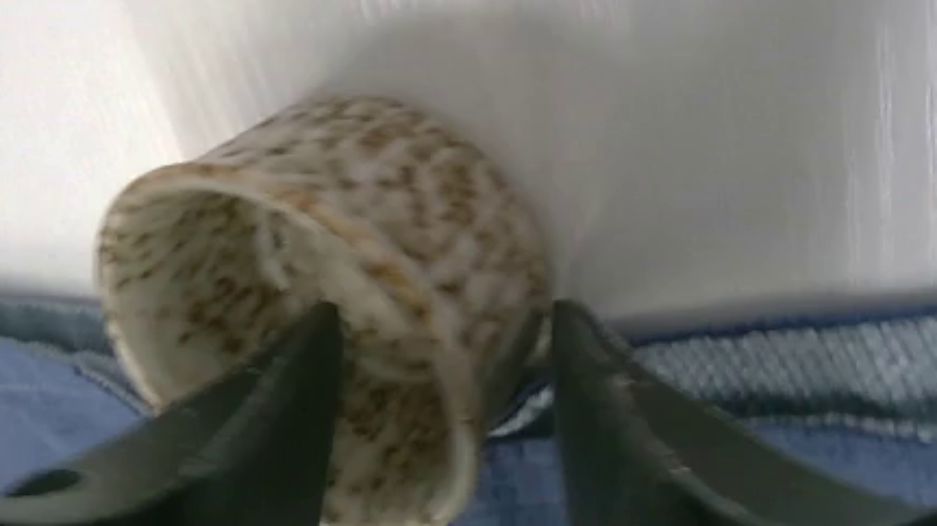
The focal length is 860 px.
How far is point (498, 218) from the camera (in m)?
0.132
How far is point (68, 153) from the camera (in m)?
0.189
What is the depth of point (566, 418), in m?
0.114
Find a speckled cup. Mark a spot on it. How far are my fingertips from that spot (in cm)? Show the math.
Where the fingertips would meet: pixel (443, 314), depth ≈ 14.9 cm
Speckled cup: pixel (351, 203), depth ≈ 11.5 cm
Forward = object depth − fingertip depth = 11.5 − 14.9 = -3.4 cm
Right of the fingertips ≈ -1.2 cm
Down from the fingertips ≈ -2.0 cm
Straight-line distance = √(forward² + right² + down²) = √((-3.4)² + (-1.2)² + (-2.0)²) = 4.1 cm
